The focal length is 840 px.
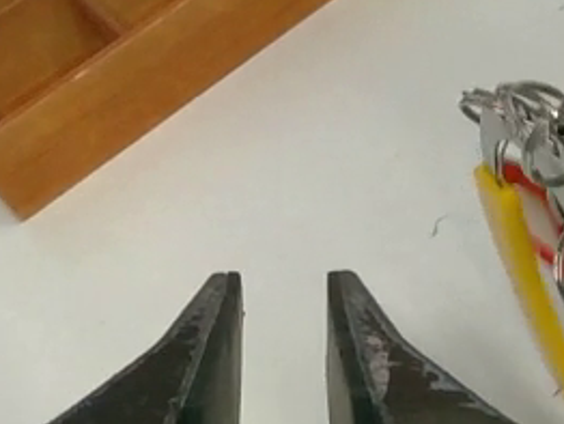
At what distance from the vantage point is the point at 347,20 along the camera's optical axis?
15.93 inches

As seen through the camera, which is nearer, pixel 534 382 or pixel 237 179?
pixel 534 382

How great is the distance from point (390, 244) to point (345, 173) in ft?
0.141

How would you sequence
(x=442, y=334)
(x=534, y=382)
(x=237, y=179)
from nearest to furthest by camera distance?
(x=534, y=382) < (x=442, y=334) < (x=237, y=179)

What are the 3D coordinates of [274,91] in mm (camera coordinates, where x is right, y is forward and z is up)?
(-3, 390, 56)

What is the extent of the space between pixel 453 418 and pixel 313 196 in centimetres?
25.9

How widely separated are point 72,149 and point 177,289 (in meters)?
0.092

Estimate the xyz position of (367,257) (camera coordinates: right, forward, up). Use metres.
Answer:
(0.032, 0.317, -0.017)

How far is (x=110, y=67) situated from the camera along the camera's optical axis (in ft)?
1.210

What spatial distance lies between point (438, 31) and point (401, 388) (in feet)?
1.016

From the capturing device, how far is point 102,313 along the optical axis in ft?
1.117

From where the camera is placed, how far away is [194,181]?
14.55 inches

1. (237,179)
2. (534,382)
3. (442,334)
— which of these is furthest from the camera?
(237,179)

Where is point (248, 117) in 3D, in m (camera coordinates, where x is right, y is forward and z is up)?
(-0.015, 0.385, 0.044)

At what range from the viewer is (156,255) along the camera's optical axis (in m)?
0.350

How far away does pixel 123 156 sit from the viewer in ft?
1.295

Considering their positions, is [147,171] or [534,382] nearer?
[534,382]

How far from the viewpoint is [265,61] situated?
15.95 inches

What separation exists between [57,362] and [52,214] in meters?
0.081

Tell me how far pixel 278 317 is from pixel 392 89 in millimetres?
118

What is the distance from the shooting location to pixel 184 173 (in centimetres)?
37.6

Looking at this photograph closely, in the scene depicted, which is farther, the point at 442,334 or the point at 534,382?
the point at 442,334

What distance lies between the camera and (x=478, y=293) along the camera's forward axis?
0.292 meters
